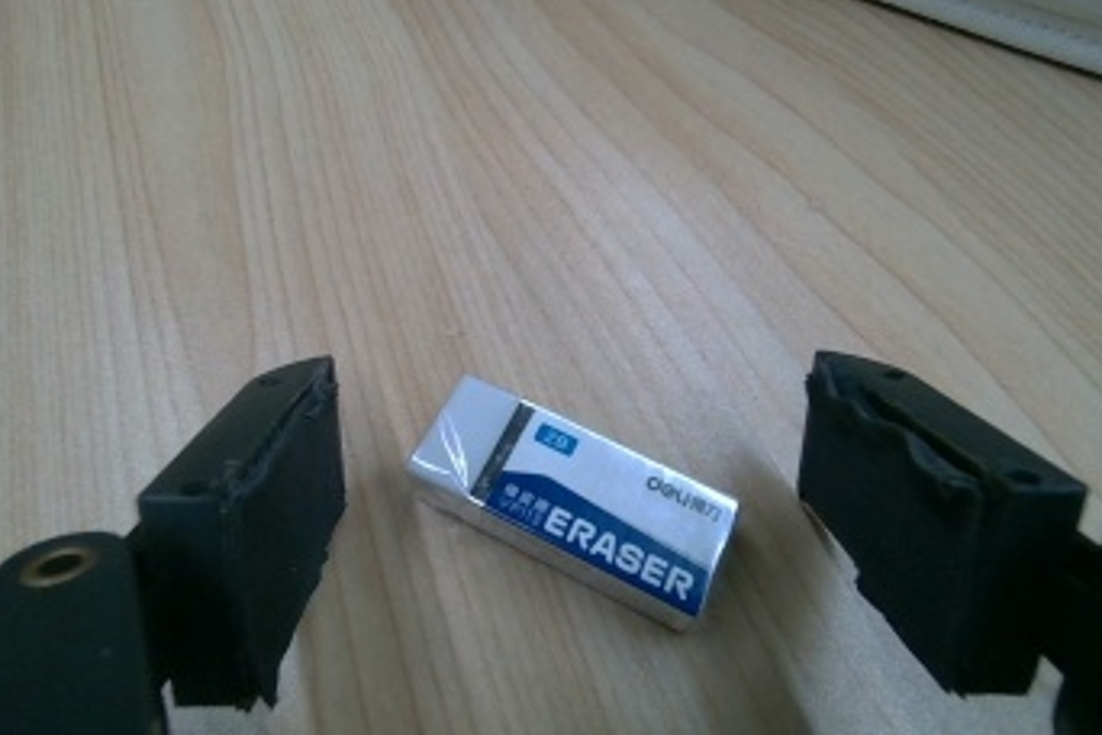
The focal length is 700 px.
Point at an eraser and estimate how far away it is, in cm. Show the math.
Pixel: (555, 488)
Edges: (433, 428), (715, 570)
Size in pixels = √((715 - 433)² + (570 - 428)²) = 316 px
Real size ≈ 4.1 cm
Distance = focal length × real size / size in pixels = 700 × 4.1 / 316 = 9.1 cm
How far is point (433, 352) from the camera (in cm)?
11.7
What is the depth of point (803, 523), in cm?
10.4
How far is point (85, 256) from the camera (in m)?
0.125
